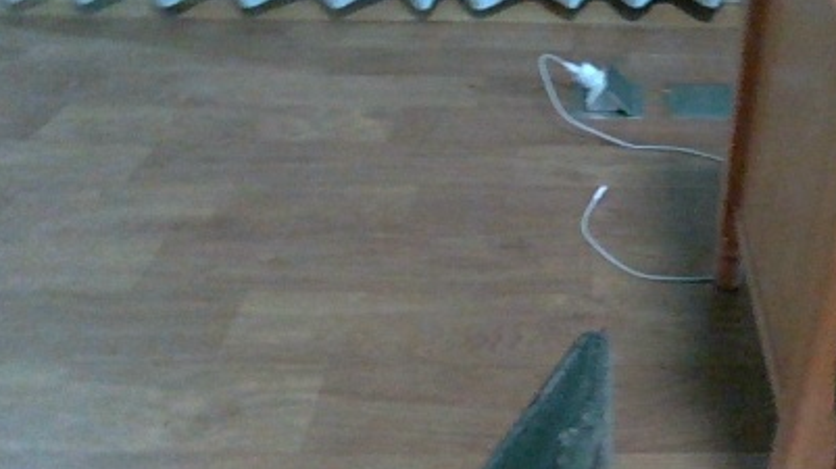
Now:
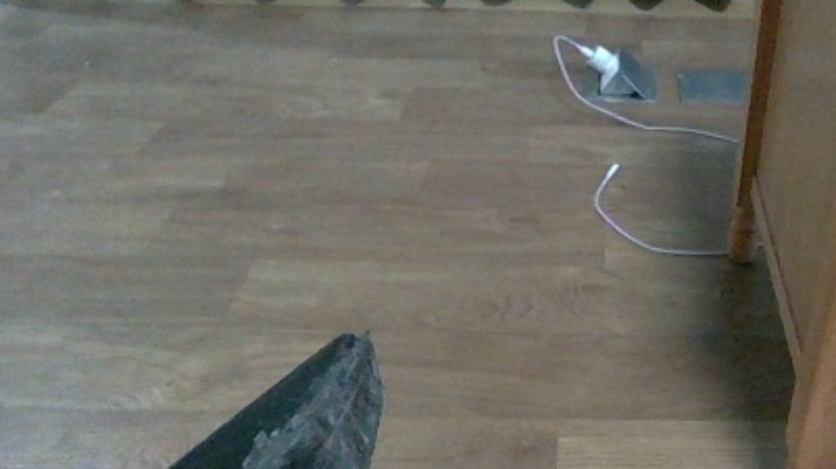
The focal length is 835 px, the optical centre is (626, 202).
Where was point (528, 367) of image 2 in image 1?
[518, 400]
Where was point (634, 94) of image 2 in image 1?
[621, 111]
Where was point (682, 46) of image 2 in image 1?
[669, 59]
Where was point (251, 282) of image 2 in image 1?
[242, 315]
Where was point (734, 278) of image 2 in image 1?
[719, 304]
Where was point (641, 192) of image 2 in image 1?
[627, 216]
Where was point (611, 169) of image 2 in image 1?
[598, 192]
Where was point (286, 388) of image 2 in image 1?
on the gripper
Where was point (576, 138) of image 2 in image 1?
[563, 158]
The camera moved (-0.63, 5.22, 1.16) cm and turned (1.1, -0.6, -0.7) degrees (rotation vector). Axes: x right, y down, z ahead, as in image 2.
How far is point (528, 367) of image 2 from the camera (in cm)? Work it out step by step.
Same point in image 1: (518, 400)
Lens distortion: small
Corrected for the turn = (518, 400) rotated by (-1.1, 0.6, 0.7) degrees = (524, 415)
Parallax in y = 415 - 367 = 48 px
Pixels from centre = 415 - 202 = 213 px
Depth = (focal length * move down - pixels from centre * move ahead) / parallax = (835 * 5.22 - 213 * 1.16) / 48 = (4358.7 - 247.08) / 48 = 4111.62 / 48 = 85.7 cm
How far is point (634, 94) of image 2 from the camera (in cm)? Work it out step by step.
Same point in image 1: (621, 111)
Lens distortion: small
Corrected for the turn = (621, 111) rotated by (-1.1, 0.6, 0.7) degrees = (631, 127)
Parallax in y = 127 - 94 = 33 px
Pixels from centre = 127 - 202 = -75 px
Depth = (focal length * move down - pixels from centre * move ahead) / parallax = (835 * 5.22 - (-75) * 1.16) / 33 = (4358.7 - (-87)) / 33 = 4445.7 / 33 = 134.7 cm
